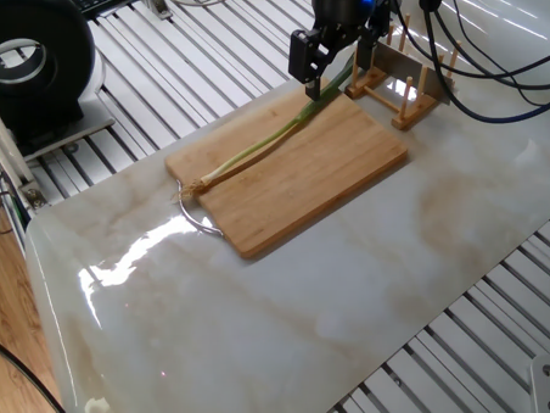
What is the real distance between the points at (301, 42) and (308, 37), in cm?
1.0
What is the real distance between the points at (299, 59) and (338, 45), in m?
0.052
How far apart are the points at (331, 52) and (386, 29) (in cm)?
10.1
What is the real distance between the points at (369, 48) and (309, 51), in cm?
11.6
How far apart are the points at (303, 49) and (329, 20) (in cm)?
4.3
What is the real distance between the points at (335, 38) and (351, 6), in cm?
5.4
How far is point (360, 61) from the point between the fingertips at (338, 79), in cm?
4.2
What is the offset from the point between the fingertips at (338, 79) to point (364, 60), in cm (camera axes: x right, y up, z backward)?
3.4, 2.7, -0.5
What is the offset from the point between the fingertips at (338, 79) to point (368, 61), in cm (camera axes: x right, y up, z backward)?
3.9, 2.4, 0.0
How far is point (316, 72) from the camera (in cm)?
68.0
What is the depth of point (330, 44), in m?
0.667
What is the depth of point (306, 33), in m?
0.639
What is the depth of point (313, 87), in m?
0.704
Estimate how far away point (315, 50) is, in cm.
67.7
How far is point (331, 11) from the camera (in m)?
0.623
